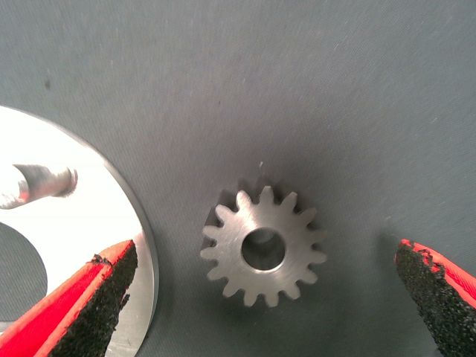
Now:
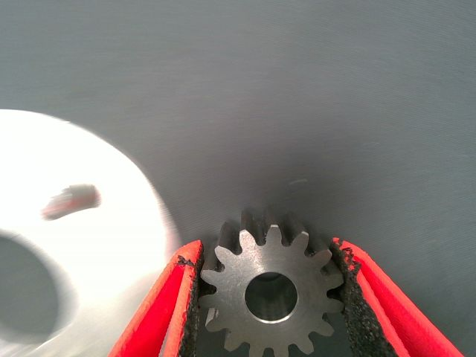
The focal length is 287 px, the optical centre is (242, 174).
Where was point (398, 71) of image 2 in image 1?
[358, 48]
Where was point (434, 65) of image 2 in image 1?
[393, 41]
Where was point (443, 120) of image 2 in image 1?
[403, 96]
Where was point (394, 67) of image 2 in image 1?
[354, 43]
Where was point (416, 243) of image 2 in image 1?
[379, 216]
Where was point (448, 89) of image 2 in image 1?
[407, 65]
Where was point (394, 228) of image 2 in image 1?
[357, 202]
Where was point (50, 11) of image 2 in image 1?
out of view
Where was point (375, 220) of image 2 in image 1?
[338, 195]
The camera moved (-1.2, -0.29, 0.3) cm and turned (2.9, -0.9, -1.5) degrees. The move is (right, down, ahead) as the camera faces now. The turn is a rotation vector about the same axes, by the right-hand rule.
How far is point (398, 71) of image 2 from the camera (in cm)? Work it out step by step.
Same point in image 1: (358, 48)
Lens distortion: small
With the camera's turn undone = (358, 48) rotated by (-2.9, 0.9, 1.5) degrees = (364, 67)
Parallax in x = 364 − 398 = -34 px
Pixels from centre = 364 − 242 = 122 px
Depth = (focal length × move right − pixels from centre × move ahead) ÷ parallax = (287 × (-1.2) − 122 × 0.3) ÷ (-34) = (-344.4 − 36.6) ÷ (-34) = -381 ÷ (-34) = 11.2 cm
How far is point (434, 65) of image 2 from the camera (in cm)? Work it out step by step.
Same point in image 1: (393, 41)
Lens distortion: small
With the camera's turn undone = (393, 41) rotated by (-2.9, 0.9, 1.5) degrees = (399, 61)
Parallax in x = 399 − 434 = -35 px
Pixels from centre = 399 − 242 = 157 px
Depth = (focal length × move right − pixels from centre × move ahead) ÷ parallax = (287 × (-1.2) − 157 × 0.3) ÷ (-35) = (-344.4 − 47.1) ÷ (-35) = -391.5 ÷ (-35) = 11.2 cm
